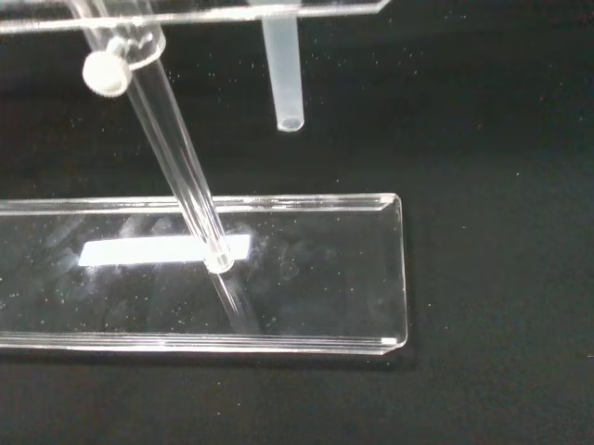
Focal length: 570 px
Let me know the depth of the stem @ (283, 74).
(A) 199 mm (B) 314 mm (C) 125 mm
Answer:
(A) 199 mm
What's the depth to the stand post @ (176, 158)?
(A) 67 mm (B) 239 mm (C) 127 mm (D) 451 mm
Answer:
(B) 239 mm
From this vantage point, how far off is the spot at pixel (285, 431)?
(A) 529 mm (B) 1087 mm (C) 258 mm
Answer:
(C) 258 mm
